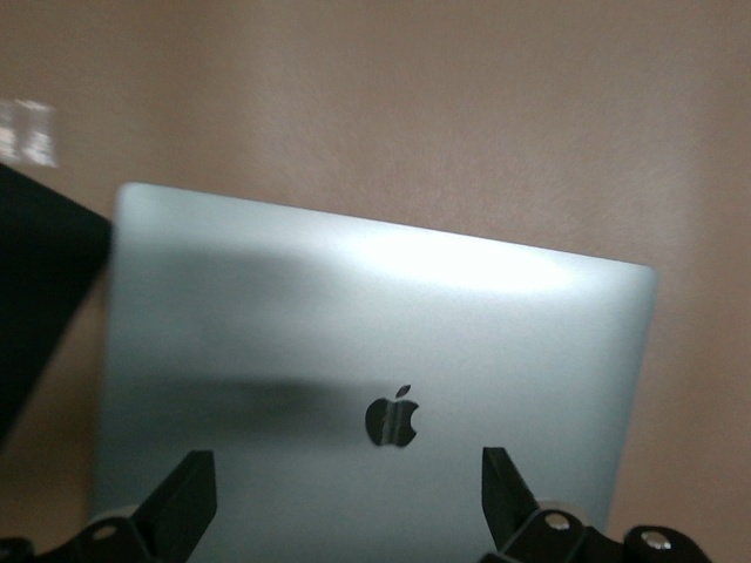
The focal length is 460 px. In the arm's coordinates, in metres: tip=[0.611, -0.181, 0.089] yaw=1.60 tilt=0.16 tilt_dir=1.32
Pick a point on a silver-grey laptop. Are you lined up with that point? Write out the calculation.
Silver-grey laptop: pixel (283, 337)
Where the gripper would land: (336, 378)
Error right in the image ≈ -0.027 m
Error up in the image ≈ 0.025 m
Image right, in the arm's axes = (cos(yaw), sin(yaw)) = (cos(1.60), sin(1.60)) = (-0.029, 1.000)
Image up, in the arm's axes = (-sin(yaw), cos(yaw)) = (-1.000, -0.029)
Move = error right * image right + error up * image up = -0.027 * (-0.029, 1.000) + 0.025 * (-1.000, -0.029) = (-0.024, -0.028) m
Goal = tip + move = (0.611, -0.181) + (-0.024, -0.028) = (0.587, -0.209) m
Length of the move = sqrt((-0.024)^2 + (-0.028)^2) = 0.037 m
Lined up (within 0.02 m)? 0.037 >= 0.02, so no
